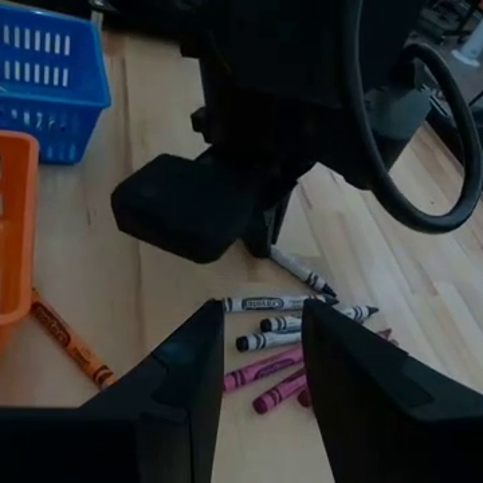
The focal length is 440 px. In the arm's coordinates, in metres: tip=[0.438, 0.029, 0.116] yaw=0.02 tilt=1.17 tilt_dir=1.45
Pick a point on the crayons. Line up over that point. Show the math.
Crayons: pixel (269, 338)
Where the gripper would land: (158, 474)
Offset right in the picture ≈ 0.057 m
Offset up in the picture ≈ 0.078 m
Picture right, in the arm's axes = (cos(yaw), sin(yaw)) = (cos(0.02), sin(0.02)) = (1.000, 0.020)
Picture up, in the arm's axes = (-sin(yaw), cos(yaw)) = (-0.020, 1.000)
Move = offset right * picture right + offset up * picture up = 0.057 * (1.000, 0.020) + 0.078 * (-0.020, 1.000) = (0.055, 0.079) m
New position = tip + move = (0.438, 0.029) + (0.055, 0.079) = (0.493, 0.108) m
Distance to move = sqrt(0.055^2 + 0.079^2) = 0.096 m
Already lined up (within 0.02 m)? 0.096 >= 0.02, so no
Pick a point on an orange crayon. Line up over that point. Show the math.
Orange crayon: pixel (70, 340)
Where the gripper would land: (158, 474)
Offset right in the picture ≈ -0.051 m
Offset up in the picture ≈ 0.054 m
Picture right, in the arm's axes = (cos(yaw), sin(yaw)) = (cos(0.02), sin(0.02)) = (1.000, 0.020)
Picture up, in the arm's axes = (-sin(yaw), cos(yaw)) = (-0.020, 1.000)
Move = offset right * picture right + offset up * picture up = -0.051 * (1.000, 0.020) + 0.054 * (-0.020, 1.000) = (-0.052, 0.053) m
New position = tip + move = (0.438, 0.029) + (-0.052, 0.053) = (0.386, 0.082) m
Distance to move = sqrt((-0.052)^2 + 0.053^2) = 0.074 m
Already lined up (within 0.02 m)? 0.074 >= 0.02, so no
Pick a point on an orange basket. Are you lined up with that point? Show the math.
Orange basket: pixel (0, 175)
Where the gripper would land: (158, 474)
Offset right in the picture ≈ -0.107 m
Offset up in the picture ≈ 0.128 m
Picture right, in the arm's axes = (cos(yaw), sin(yaw)) = (cos(0.02), sin(0.02)) = (1.000, 0.020)
Picture up, in the arm's axes = (-sin(yaw), cos(yaw)) = (-0.020, 1.000)
Move = offset right * picture right + offset up * picture up = -0.107 * (1.000, 0.020) + 0.128 * (-0.020, 1.000) = (-0.110, 0.126) m
New position = tip + move = (0.438, 0.029) + (-0.110, 0.126) = (0.328, 0.155) m
Distance to move = sqrt((-0.110)^2 + 0.126^2) = 0.167 m
Lined up (within 0.02 m)? 0.167 >= 0.02, so no
